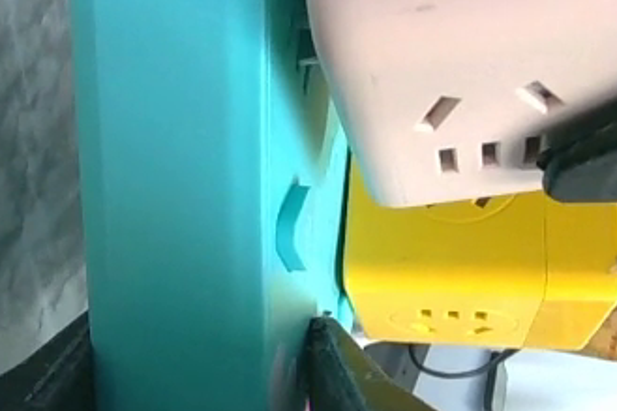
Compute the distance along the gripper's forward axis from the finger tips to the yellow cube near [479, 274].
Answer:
0.016 m.
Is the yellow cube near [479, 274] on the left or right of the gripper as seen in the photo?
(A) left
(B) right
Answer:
(B) right
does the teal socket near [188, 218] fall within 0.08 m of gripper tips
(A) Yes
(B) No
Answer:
(A) Yes
